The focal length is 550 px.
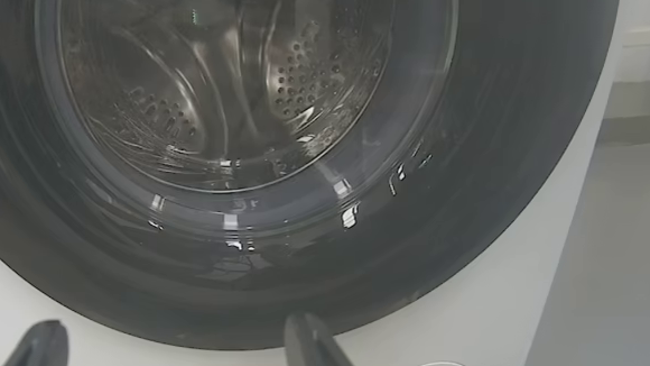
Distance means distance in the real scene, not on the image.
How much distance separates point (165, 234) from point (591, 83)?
312 mm

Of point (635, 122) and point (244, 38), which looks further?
point (635, 122)

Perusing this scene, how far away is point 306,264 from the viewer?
45.1 cm

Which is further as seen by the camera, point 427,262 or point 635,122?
point 635,122

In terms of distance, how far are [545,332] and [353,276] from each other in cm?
47.0

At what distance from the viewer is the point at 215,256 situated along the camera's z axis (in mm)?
439

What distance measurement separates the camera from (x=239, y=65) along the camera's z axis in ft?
1.468

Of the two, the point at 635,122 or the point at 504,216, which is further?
the point at 635,122

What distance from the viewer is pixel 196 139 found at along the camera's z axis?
460 millimetres

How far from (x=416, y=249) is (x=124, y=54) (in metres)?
0.269

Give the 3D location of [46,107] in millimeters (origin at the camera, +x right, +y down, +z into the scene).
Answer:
(-195, -56, 370)

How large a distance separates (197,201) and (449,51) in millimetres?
219

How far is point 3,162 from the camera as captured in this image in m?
0.357

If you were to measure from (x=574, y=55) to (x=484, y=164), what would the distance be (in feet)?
0.289

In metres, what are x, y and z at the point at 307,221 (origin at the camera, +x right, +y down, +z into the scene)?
(-0.014, 0.032, 0.469)

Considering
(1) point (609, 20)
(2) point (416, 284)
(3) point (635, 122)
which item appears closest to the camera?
(1) point (609, 20)

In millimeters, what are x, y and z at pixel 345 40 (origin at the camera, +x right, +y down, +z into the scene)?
(14, -108, 453)

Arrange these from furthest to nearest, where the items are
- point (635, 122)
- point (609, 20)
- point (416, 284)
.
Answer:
point (635, 122)
point (416, 284)
point (609, 20)

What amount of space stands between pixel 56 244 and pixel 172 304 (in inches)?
4.09

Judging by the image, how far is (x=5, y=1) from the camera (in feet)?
1.059

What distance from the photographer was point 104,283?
0.406m

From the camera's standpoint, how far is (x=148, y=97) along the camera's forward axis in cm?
43.1

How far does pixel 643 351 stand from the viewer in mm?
794
